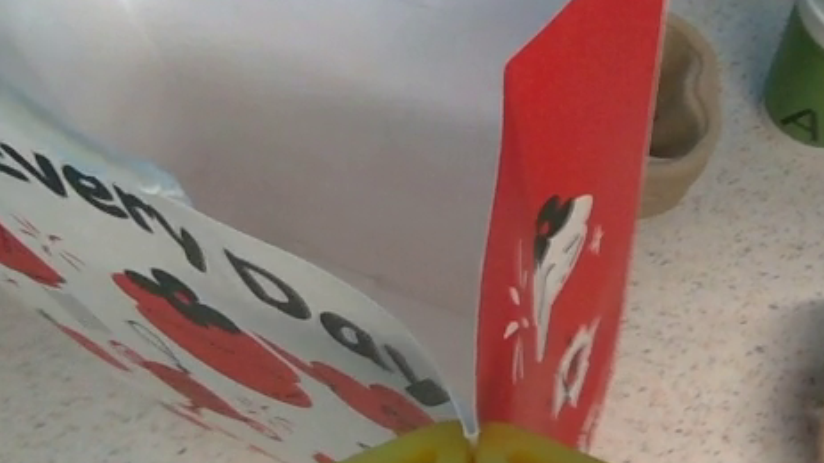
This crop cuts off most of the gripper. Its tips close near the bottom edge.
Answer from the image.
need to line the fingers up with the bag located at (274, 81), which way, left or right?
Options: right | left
left
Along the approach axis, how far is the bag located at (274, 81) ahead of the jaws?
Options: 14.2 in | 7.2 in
7.2 in
